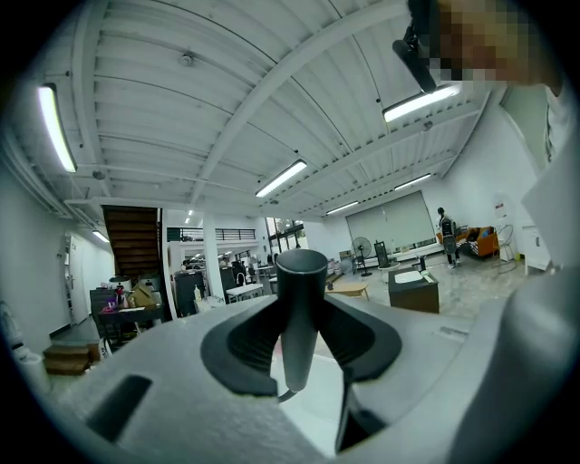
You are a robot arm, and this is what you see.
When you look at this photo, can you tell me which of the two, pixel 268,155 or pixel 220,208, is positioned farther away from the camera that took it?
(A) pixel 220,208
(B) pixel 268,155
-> (A)
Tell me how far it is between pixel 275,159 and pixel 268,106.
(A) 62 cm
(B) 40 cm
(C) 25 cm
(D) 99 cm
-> (D)
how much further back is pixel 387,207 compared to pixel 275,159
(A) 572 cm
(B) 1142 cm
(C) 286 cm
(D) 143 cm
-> (C)
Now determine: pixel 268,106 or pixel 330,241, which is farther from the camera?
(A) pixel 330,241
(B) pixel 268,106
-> (A)
